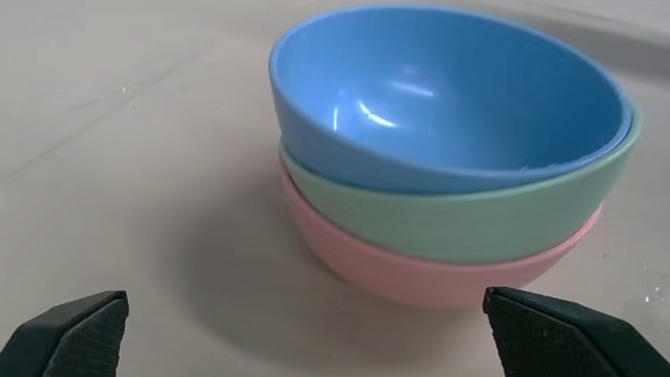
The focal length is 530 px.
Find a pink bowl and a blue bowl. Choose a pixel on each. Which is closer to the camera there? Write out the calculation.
Pink bowl: at (420, 272), depth ≈ 18.7 cm
Blue bowl: at (433, 92), depth ≈ 26.1 cm
Compare the depths: 18.7 < 26.1
Closer to the camera: pink bowl
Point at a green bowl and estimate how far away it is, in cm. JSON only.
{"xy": [460, 212], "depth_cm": 16.7}
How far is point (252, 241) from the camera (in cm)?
26.7
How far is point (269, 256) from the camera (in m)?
0.26
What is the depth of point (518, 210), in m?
0.17
